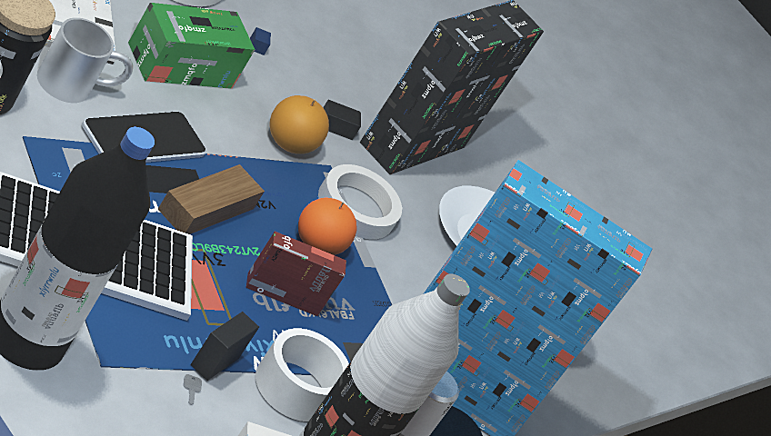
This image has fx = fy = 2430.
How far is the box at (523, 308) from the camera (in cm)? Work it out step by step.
Real size ~ 18.1 cm
Edge pixels: (450, 256), (581, 349)
Size in the image = sqrt((581 - 450)**2 + (349 - 256)**2) = 161 px
Distance from the camera = focal length * real size / size in the image = 2430 * 18.1 / 161 = 273.2 cm
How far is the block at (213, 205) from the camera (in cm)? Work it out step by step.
Real size ~ 5.5 cm
Edge pixels: (202, 178), (219, 221)
Size in the image = sqrt((219 - 202)**2 + (221 - 178)**2) = 46 px
Distance from the camera = focal length * real size / size in the image = 2430 * 5.5 / 46 = 290.5 cm
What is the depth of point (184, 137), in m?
2.94
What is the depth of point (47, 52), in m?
2.89
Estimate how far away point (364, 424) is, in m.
2.56
